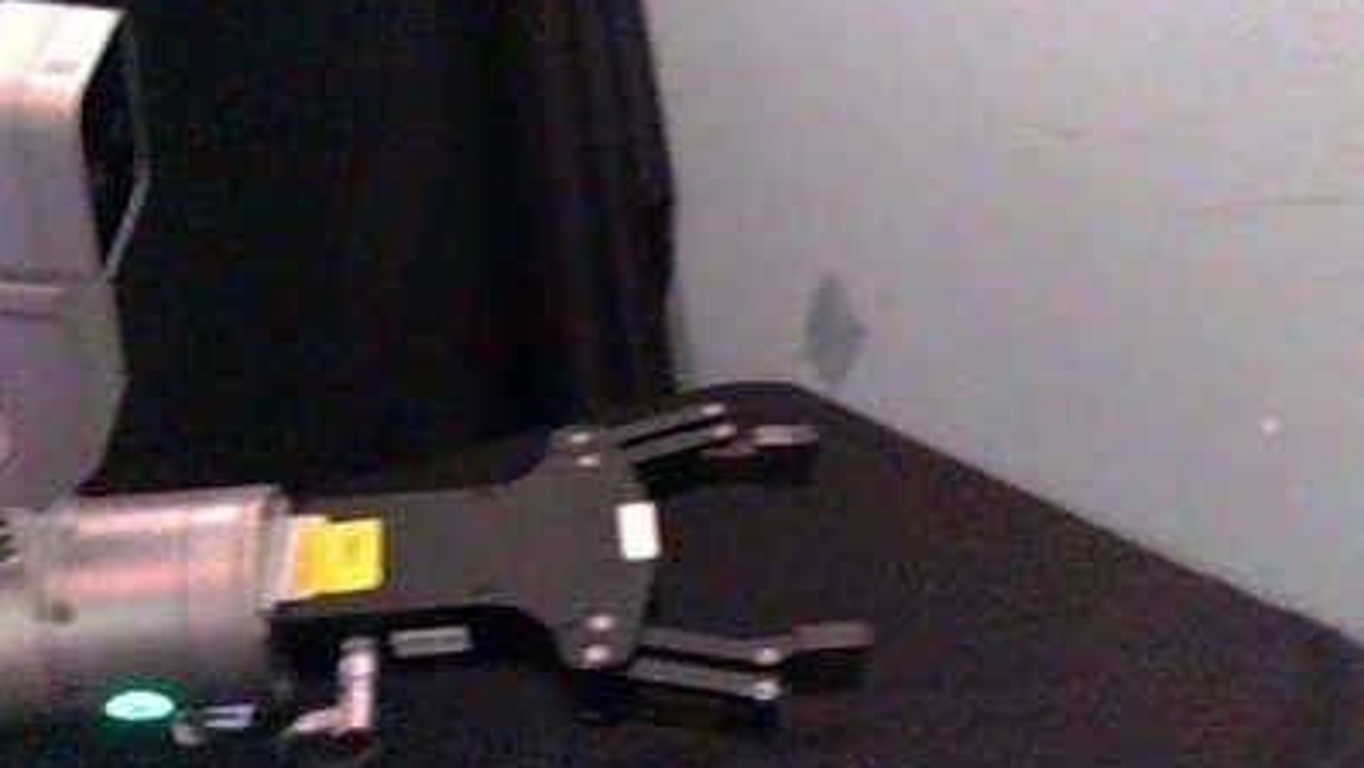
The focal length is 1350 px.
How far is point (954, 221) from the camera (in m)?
0.69
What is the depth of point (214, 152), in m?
0.89
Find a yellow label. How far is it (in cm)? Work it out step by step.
Location: (330, 553)
Opposite edges: (293, 558), (382, 558)
Size in pixels = 382 - 293 = 89 px
Actual size ≈ 2.3 cm
Distance = focal length · actual size / size in pixels = 1350 · 2.3 / 89 = 34.9 cm
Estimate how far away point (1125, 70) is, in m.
0.56
